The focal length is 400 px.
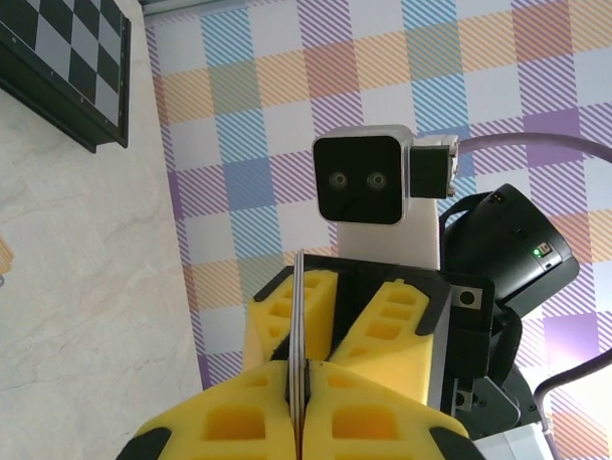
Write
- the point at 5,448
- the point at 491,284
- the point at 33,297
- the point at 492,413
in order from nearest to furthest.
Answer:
the point at 491,284 < the point at 492,413 < the point at 5,448 < the point at 33,297

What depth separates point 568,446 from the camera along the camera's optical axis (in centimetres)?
72.8

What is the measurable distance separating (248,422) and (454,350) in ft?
0.431

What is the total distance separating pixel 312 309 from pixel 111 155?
0.441 meters

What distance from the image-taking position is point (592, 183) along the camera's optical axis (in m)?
0.679

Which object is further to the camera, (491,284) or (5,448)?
(5,448)

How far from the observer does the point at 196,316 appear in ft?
2.447

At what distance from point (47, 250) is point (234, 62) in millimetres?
489

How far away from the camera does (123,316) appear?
467 millimetres

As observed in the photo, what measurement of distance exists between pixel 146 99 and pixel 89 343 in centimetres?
38.8

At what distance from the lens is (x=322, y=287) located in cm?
15.8

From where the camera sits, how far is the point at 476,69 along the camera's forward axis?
0.679 m

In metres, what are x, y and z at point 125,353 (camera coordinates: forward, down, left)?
(0.458, 0.147, 0.215)

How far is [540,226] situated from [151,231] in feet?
1.632

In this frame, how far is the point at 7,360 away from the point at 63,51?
0.898 feet

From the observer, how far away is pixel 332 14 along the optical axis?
27.24 inches

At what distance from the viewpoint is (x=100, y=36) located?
1.397 feet

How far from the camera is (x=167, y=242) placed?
2.031 feet

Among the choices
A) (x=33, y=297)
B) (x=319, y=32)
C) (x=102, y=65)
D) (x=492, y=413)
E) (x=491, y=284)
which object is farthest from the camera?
(x=319, y=32)

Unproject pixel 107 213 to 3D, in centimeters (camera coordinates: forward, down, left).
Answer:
(46.3, -1.9, 23.7)

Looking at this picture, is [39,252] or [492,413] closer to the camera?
[492,413]

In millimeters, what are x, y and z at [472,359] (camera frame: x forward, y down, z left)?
(172, 57, -73)

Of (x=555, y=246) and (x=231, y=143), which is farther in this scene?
(x=231, y=143)
